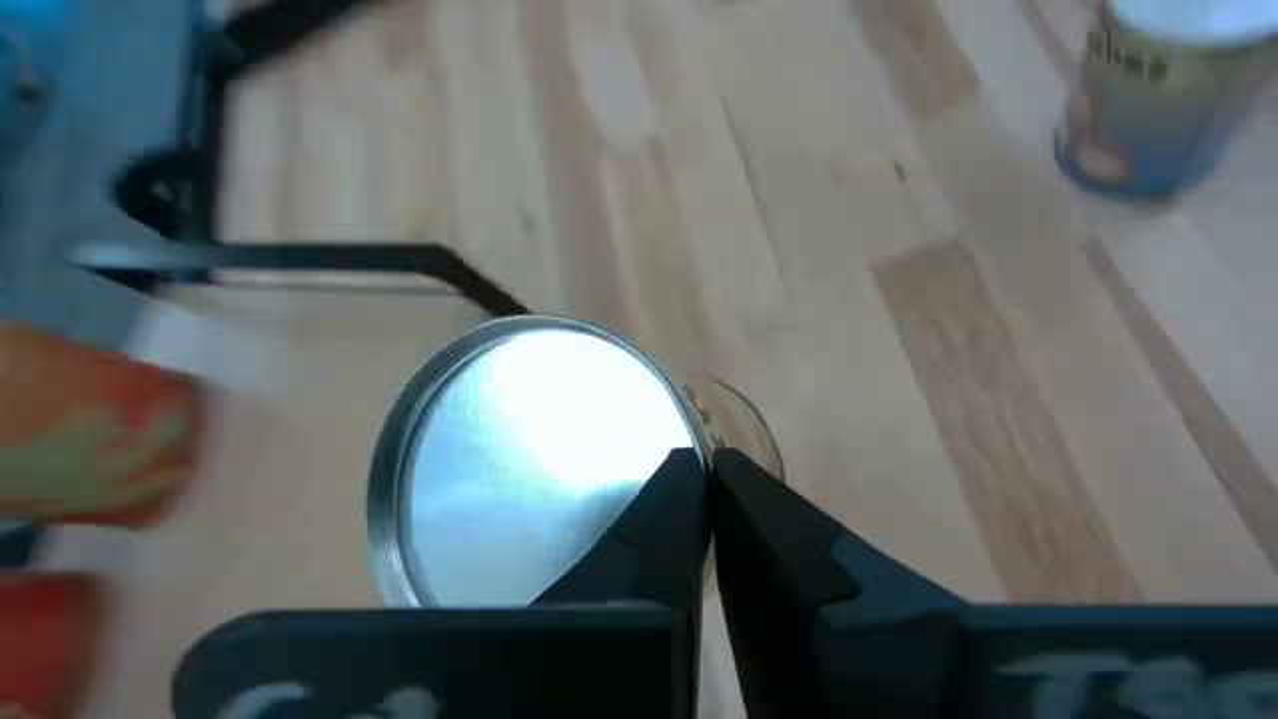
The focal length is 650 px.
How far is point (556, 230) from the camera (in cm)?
42.5
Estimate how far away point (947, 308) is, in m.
0.317
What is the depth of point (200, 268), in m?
0.243
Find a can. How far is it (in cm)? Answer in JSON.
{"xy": [540, 420], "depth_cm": 11.6}
